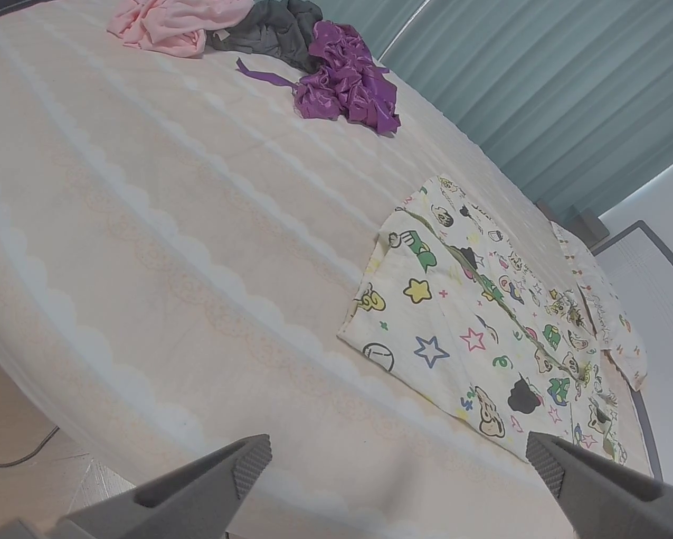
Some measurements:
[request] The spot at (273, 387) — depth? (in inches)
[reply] The depth is 5 in.
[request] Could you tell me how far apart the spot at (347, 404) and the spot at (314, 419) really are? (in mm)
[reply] It's about 23 mm.
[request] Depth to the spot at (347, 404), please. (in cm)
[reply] Depth: 15 cm.
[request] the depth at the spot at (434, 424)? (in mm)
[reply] The camera is 164 mm from the spot at (434, 424).
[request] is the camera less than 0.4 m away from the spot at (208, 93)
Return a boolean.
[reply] True
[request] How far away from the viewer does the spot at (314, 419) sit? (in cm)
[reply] Close to 14 cm.
